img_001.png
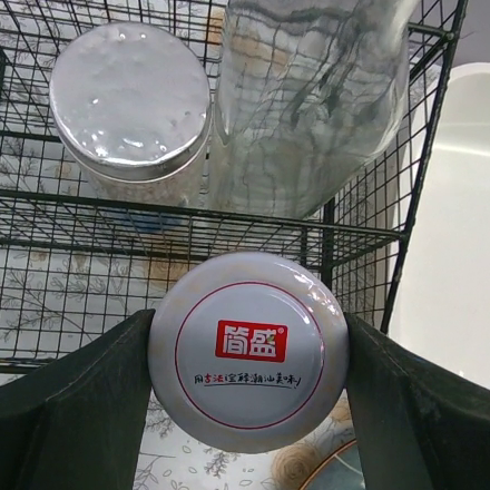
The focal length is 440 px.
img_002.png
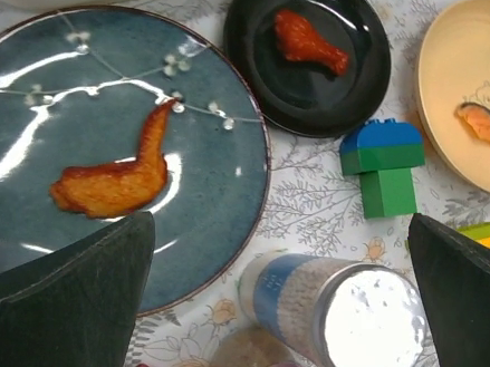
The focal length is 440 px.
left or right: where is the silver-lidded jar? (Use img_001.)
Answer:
left
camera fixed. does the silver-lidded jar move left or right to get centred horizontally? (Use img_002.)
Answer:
left
